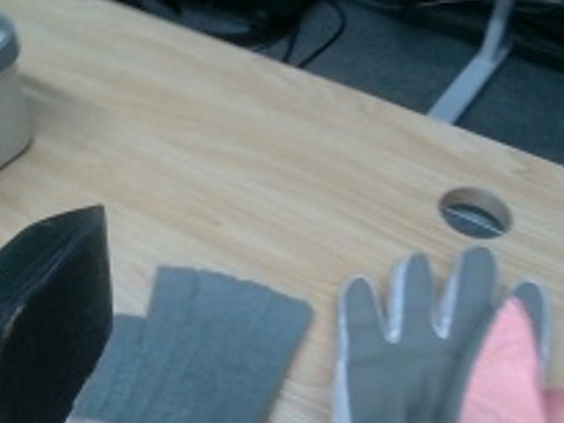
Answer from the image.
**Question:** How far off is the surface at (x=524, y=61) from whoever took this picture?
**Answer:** about 168.1 centimetres

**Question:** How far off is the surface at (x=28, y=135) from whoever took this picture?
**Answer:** about 43.0 centimetres

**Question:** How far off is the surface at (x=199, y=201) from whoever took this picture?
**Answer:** about 40.8 centimetres

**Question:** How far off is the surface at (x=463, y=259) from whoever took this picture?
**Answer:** about 34.0 centimetres

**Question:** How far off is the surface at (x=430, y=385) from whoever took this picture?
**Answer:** about 27.7 centimetres

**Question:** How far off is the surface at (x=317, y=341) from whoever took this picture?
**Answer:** about 33.4 centimetres

